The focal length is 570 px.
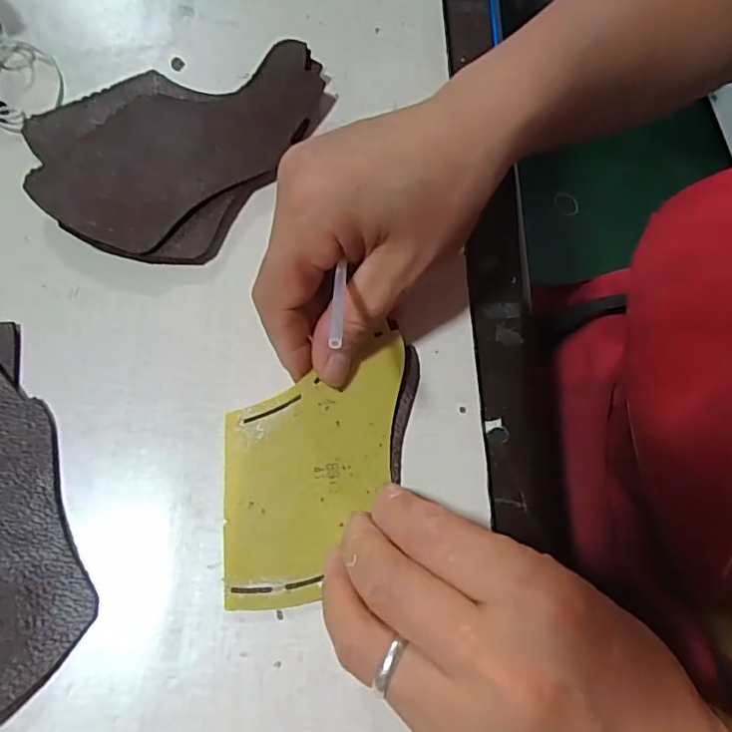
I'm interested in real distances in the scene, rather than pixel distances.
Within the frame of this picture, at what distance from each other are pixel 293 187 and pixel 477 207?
70 mm

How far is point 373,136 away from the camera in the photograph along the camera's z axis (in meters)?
0.22

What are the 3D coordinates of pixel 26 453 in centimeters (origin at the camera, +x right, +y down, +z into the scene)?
(-14.4, 3.7, 24.3)

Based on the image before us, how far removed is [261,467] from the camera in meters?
0.24

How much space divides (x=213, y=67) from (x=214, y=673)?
306 mm

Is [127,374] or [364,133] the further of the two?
[127,374]

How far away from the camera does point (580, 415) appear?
0.33 metres

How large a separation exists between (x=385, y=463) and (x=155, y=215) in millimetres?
162

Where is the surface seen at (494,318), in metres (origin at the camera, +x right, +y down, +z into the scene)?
(0.062, -0.023, 0.279)

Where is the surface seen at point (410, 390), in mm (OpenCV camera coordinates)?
(20, 11, 256)

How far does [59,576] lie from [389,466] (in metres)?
0.14

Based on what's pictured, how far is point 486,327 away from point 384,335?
0.05 m

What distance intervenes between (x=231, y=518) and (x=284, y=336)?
0.08 m

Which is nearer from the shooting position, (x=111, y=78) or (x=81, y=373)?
(x=81, y=373)

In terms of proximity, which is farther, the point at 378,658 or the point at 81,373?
the point at 81,373

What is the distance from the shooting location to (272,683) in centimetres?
21.7

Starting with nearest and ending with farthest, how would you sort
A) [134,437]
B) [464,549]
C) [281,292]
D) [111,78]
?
[464,549] → [281,292] → [134,437] → [111,78]

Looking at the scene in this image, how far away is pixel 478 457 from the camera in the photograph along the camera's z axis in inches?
9.88

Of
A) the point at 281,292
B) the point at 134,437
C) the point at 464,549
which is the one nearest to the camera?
the point at 464,549

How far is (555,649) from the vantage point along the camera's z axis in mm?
156

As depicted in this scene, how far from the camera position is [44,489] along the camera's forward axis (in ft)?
0.79

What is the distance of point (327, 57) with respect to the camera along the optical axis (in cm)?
31.9

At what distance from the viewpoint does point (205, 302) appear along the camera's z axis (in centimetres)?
27.4
